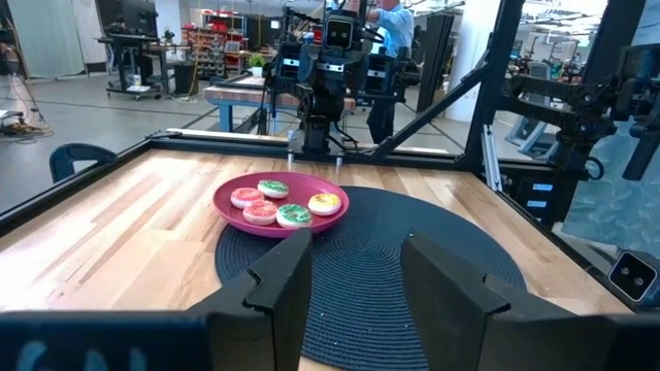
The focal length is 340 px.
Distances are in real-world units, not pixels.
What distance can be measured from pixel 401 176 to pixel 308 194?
0.250 m

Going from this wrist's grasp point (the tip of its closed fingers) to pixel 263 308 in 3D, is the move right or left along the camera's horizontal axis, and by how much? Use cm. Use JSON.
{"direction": "left", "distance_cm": 2.2}

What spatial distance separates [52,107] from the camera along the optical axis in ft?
13.739

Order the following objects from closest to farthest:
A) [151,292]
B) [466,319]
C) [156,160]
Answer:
[466,319], [151,292], [156,160]

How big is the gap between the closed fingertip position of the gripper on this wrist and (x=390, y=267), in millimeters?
321

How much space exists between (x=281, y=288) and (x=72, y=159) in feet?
2.281

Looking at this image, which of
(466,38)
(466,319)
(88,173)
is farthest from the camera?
(466,38)

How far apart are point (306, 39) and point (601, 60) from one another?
88.23 inches

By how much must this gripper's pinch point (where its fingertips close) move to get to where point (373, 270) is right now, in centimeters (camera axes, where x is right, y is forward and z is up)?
(4.0, 29.7, -8.0)

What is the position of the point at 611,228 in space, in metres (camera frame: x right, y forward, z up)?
(1.947, 2.308, -0.271)

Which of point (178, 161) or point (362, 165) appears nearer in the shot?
point (178, 161)

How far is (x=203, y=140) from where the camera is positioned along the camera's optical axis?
818 mm

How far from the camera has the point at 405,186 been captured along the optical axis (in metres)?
0.681

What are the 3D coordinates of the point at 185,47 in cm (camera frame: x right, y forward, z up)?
(-192.1, 432.3, 184.7)

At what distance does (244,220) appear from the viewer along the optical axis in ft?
1.559

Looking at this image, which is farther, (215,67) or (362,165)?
(215,67)

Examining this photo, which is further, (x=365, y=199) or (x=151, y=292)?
(x=365, y=199)

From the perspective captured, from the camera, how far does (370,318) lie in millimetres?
331

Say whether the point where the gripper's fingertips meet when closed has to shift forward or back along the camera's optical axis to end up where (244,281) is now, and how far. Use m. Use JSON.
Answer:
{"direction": "back", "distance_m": 0.041}

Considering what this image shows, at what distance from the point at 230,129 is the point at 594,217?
2501 mm

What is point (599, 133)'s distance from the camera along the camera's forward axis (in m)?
0.752

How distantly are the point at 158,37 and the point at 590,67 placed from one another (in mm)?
4660

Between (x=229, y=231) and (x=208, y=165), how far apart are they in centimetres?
29.3

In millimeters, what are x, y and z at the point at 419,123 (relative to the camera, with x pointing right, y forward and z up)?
(202, 777, 155)

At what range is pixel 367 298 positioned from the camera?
360 mm

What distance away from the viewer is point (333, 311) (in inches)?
13.22

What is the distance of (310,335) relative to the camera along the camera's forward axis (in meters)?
0.306
